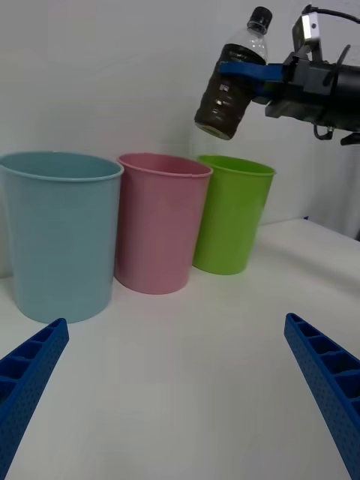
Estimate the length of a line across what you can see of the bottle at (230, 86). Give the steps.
Physical size ≈ 17.2 cm
Edges: (211, 134), (264, 7)
Size in the image = √((264 − 211)² + (134 − 7)²) = 138 px
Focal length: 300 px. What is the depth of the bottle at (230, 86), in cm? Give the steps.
Depth = focal length × physical size ÷ size in the image = 300 × 17.2 ÷ 138 = 37.4 cm
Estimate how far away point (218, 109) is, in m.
0.37
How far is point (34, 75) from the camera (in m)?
0.43
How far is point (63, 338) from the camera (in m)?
0.14
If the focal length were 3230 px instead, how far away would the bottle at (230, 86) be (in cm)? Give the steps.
Depth = focal length × physical size ÷ size in the image = 3230 × 17.2 ÷ 138 = 402.6 cm
